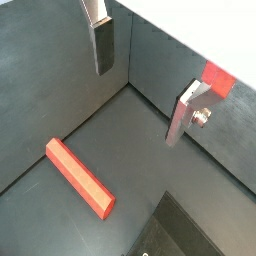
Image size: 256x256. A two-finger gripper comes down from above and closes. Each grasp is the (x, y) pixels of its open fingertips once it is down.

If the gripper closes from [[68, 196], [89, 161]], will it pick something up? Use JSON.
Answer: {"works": true}

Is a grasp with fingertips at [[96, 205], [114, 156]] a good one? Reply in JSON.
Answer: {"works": false, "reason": "finger_hits_object"}

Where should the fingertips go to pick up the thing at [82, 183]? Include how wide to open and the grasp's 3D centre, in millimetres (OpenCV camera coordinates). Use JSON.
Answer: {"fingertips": [[67, 192], [89, 163]], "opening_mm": 55, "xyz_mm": [-85, 68, 291]}

